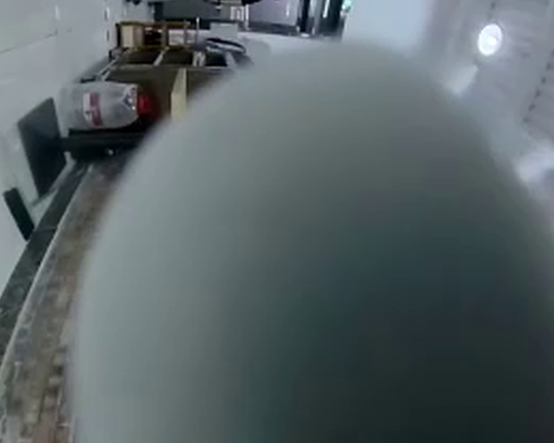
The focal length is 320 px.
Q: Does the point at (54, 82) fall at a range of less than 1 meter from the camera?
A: no
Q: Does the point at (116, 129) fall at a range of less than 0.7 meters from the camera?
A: no
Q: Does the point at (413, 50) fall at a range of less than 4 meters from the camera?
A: no
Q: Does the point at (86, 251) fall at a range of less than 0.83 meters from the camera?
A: no
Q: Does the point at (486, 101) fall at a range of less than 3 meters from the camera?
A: no
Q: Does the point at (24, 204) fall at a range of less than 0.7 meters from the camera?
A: no
